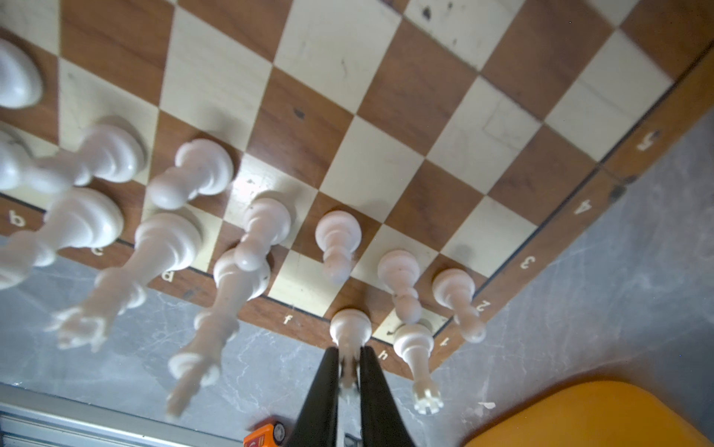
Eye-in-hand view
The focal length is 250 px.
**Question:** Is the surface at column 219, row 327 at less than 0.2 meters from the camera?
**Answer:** Yes

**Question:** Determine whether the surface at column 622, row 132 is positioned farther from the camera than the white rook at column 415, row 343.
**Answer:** No

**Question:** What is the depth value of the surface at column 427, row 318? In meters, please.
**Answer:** 0.113

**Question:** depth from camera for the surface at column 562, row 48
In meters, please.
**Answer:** 0.068

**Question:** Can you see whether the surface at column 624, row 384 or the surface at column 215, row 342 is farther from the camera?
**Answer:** surface at column 624, row 384

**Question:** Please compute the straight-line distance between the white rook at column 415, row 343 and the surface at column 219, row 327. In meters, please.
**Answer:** 0.079

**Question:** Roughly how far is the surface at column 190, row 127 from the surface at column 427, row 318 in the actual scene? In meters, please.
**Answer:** 0.113

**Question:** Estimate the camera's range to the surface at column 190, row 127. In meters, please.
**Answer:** 0.075

